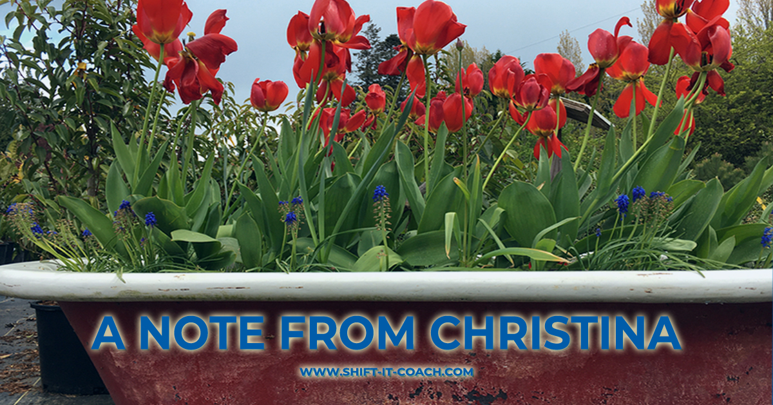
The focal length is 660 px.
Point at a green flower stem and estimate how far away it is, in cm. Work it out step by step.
Pixel: (147, 113)
Edges: (134, 182), (162, 45)
Apparent size = sqrt((162 - 134)^2 + (182 - 45)^2) = 140 px
Real size ≈ 21.1 cm
Distance from the camera = focal length * real size / apparent size = 660 * 21.1 / 140 = 99.5 cm
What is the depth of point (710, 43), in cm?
98.7
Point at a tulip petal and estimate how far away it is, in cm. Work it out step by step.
Pixel: (212, 49)
Edges: (190, 50), (236, 47)
Apparent size = sqrt((236 - 190)^2 + (50 - 47)^2) = 46 px
Real size ≈ 6.7 cm
Distance from the camera = focal length * real size / apparent size = 660 * 6.7 / 46 = 96.1 cm
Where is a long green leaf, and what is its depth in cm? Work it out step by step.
Pixel: (525, 253)
Edges: (478, 258), (568, 262)
Apparent size = sqrt((568 - 478)^2 + (262 - 258)^2) = 90 px
Real size ≈ 12.2 cm
Distance from the camera = focal length * real size / apparent size = 660 * 12.2 / 90 = 89.5 cm
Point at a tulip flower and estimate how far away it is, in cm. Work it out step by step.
Pixel: (200, 64)
Edges: (180, 97), (227, 19)
Apparent size = sqrt((227 - 180)^2 + (97 - 19)^2) = 91 px
Real size ≈ 13.3 cm
Distance from the camera = focal length * real size / apparent size = 660 * 13.3 / 91 = 96.5 cm
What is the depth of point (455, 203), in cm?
101.6
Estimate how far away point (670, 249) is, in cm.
98.4
